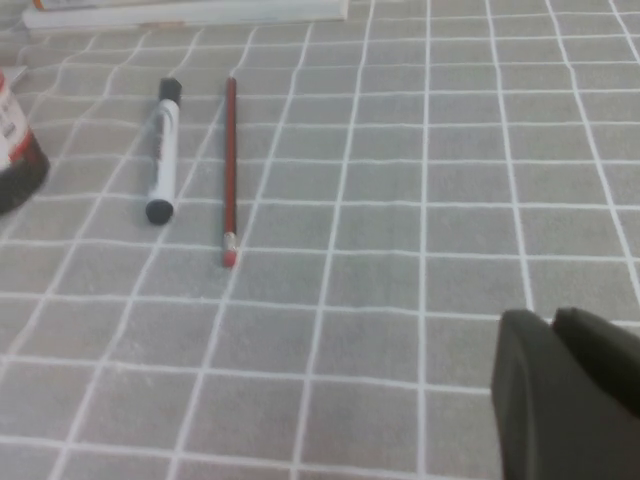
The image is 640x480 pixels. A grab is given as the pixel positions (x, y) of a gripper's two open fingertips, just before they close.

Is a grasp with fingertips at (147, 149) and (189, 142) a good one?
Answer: Yes

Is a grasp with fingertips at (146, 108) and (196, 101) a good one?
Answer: No

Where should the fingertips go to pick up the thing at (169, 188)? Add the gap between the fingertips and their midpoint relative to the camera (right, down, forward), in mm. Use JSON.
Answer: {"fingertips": [[140, 151], [195, 143]], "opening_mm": 36, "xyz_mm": [-94, -65, 395]}

